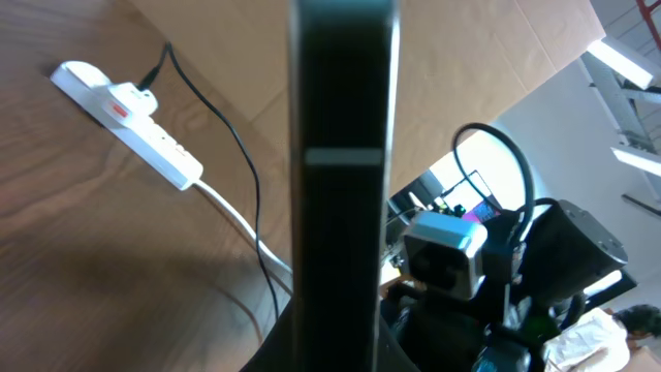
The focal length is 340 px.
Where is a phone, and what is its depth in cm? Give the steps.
Location: (344, 186)
Edge pixels: (291, 186), (387, 186)
Size in pixels = 387 - 291 = 96 px
Actual size ≈ 1.4 cm
Distance = focal length × actual size / size in pixels = 340 × 1.4 / 96 = 5.0 cm
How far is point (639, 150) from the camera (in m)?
3.12
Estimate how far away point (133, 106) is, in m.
0.41
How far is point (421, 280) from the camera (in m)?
0.21
